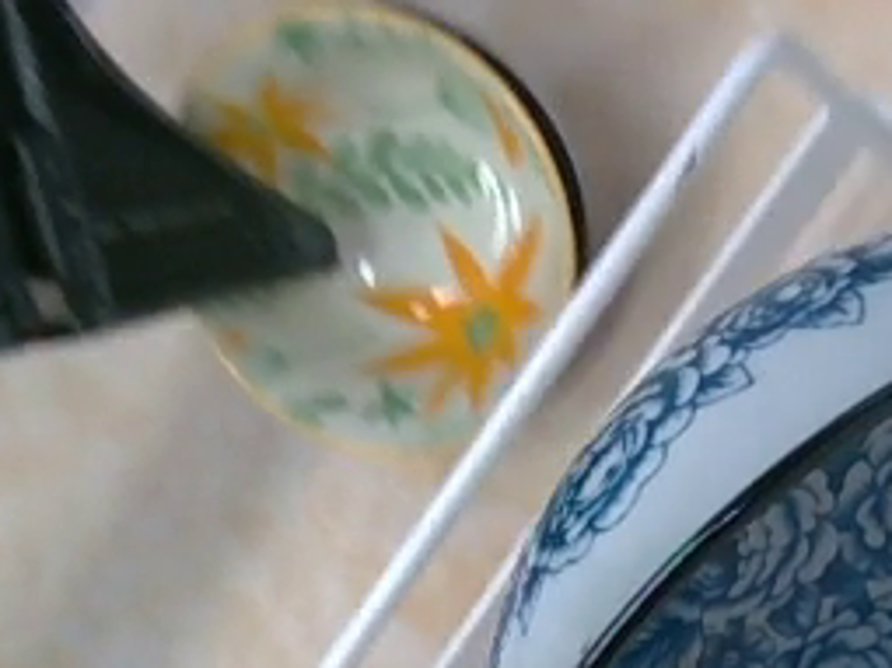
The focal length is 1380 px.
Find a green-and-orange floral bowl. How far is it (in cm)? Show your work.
Location: (351, 103)
Edge pixels: (246, 383), (475, 53)
Size in the image = √((475 - 246)² + (383 - 53)²) = 402 px
True size ≈ 11.5 cm
Distance = focal length · true size / size in the image = 1380 · 11.5 / 402 = 39.5 cm
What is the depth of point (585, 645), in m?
0.11
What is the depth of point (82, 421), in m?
0.54
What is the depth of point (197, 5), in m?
0.54
